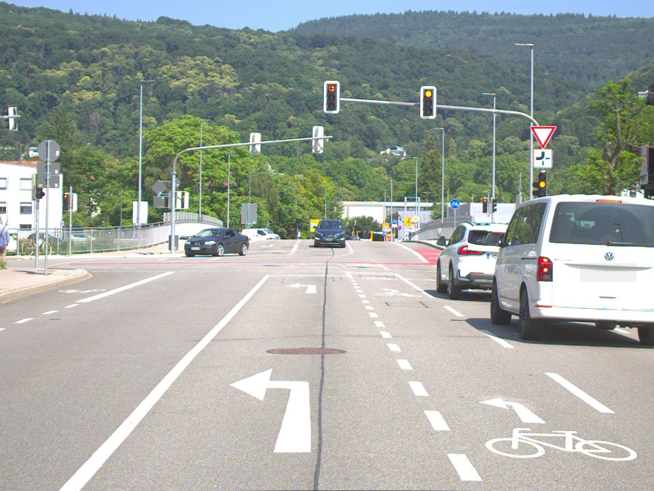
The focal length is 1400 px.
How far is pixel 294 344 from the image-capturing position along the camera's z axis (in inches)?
649

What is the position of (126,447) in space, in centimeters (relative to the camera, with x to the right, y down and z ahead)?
(-134, 133, 935)

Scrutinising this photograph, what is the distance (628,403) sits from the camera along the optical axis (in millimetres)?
12036

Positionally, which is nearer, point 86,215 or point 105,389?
point 105,389

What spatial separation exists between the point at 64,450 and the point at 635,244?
10.3m

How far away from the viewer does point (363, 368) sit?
14029 millimetres

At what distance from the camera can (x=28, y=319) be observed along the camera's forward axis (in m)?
20.7

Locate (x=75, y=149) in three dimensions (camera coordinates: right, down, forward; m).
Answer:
(-6.59, -2.51, 36.79)

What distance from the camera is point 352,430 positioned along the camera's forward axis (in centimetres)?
1006

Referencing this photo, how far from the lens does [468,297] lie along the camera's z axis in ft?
93.8

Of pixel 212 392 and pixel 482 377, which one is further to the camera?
pixel 482 377

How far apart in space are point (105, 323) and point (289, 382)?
7645 millimetres

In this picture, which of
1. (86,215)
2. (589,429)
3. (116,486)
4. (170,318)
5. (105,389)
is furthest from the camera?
(86,215)

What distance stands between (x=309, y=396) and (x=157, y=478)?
372cm

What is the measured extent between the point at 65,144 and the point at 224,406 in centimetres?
2640

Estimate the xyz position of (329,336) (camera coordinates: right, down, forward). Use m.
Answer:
(0.04, 1.14, 17.76)

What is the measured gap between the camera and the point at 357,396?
1192 cm

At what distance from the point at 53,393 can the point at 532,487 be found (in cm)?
545

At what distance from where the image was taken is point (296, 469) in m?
8.47

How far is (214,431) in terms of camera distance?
10.0 m

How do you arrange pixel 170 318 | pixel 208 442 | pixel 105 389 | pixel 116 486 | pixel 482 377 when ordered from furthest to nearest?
pixel 170 318, pixel 482 377, pixel 105 389, pixel 208 442, pixel 116 486

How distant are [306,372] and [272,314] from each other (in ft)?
27.3

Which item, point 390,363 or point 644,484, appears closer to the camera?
point 644,484
